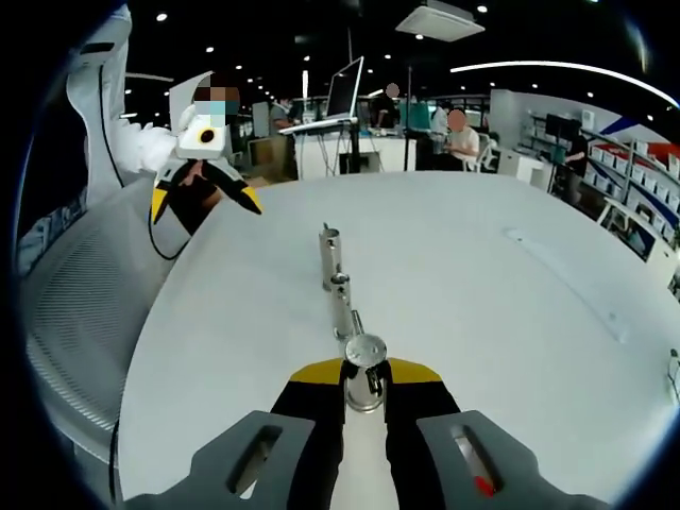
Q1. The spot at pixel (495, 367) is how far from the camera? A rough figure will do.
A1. 14 cm.

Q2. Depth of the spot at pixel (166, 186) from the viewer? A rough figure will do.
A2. 19 cm.

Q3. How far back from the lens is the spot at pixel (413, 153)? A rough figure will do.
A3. 190 cm.

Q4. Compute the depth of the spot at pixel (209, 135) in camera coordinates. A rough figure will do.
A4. 23 cm.

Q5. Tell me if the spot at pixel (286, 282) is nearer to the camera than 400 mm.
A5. Yes.

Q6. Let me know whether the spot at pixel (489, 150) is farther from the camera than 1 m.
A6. Yes.

